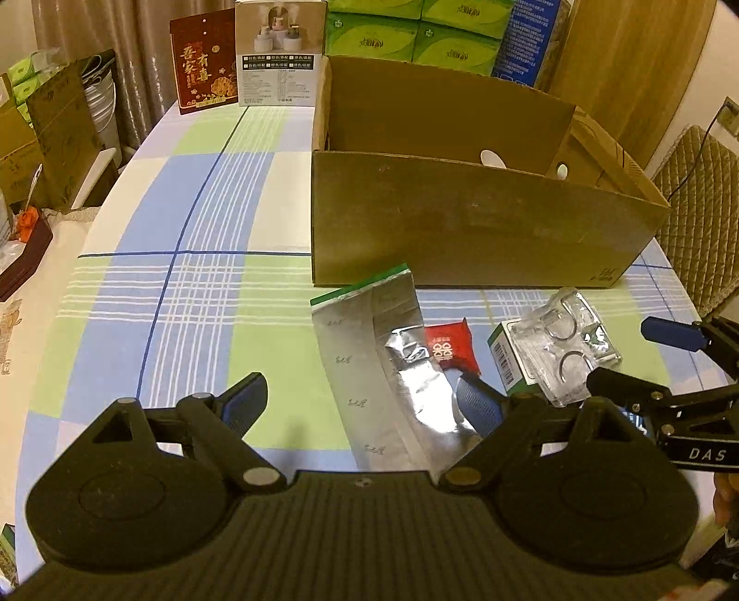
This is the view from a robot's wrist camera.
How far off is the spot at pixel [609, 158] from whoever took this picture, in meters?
0.305
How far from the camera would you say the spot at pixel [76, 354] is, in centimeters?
21.8
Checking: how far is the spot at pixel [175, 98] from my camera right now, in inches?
45.8
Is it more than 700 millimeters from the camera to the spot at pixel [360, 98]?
no
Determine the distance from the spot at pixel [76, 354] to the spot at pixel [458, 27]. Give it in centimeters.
61.0
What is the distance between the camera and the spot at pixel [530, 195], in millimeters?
214
